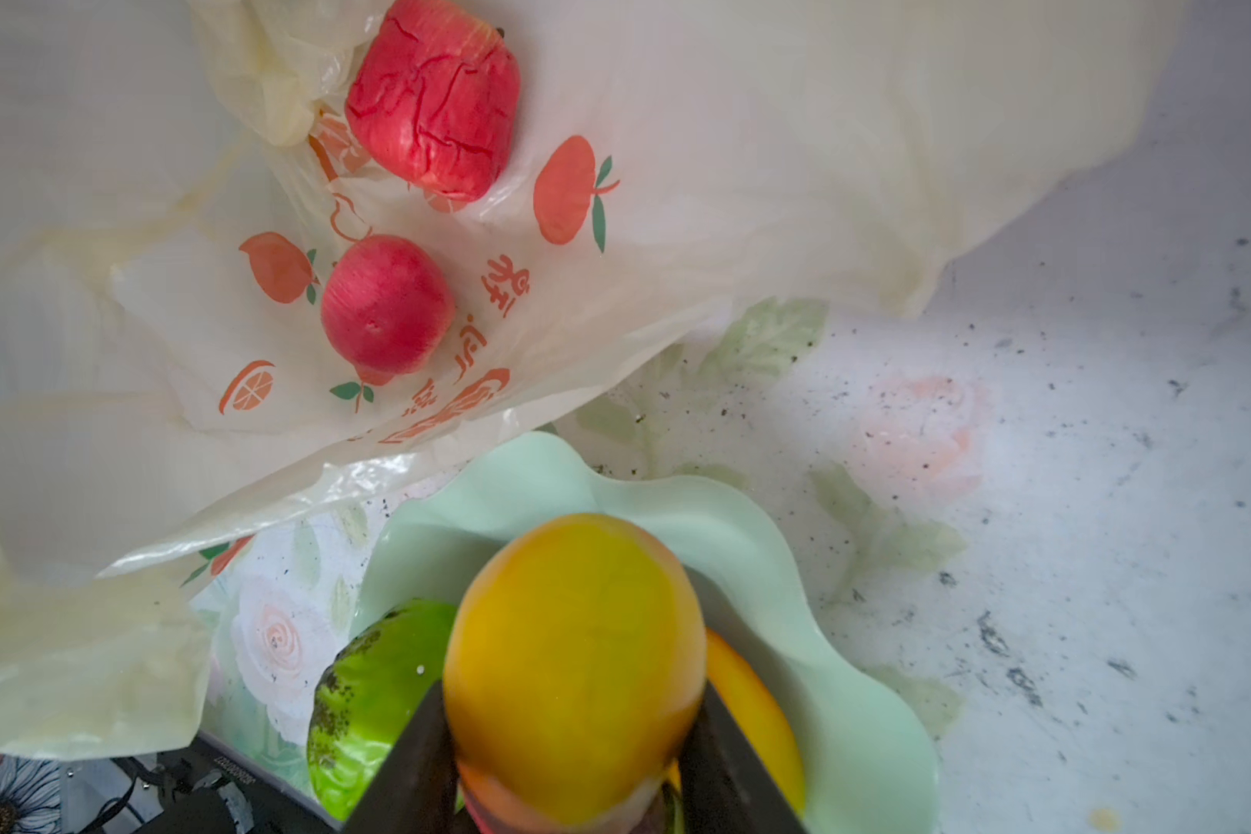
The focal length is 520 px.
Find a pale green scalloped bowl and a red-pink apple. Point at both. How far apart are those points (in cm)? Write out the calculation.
Pale green scalloped bowl: at (852, 682), depth ≈ 14.6 cm
Red-pink apple: at (385, 307), depth ≈ 22.9 cm
Difference across the image ≈ 19.8 cm
Depth difference = 22.9 - 14.6 = 8.3 cm
Straight-line distance = √(difference across the image² + depth difference²) = √(19.8² + 8.3²) = 21.5 cm
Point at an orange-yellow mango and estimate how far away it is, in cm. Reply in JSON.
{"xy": [575, 657], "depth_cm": 7.2}
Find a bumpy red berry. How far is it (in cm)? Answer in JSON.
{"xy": [434, 93], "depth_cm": 19.9}
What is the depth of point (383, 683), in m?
0.173
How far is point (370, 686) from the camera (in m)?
0.173
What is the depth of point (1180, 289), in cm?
15.4
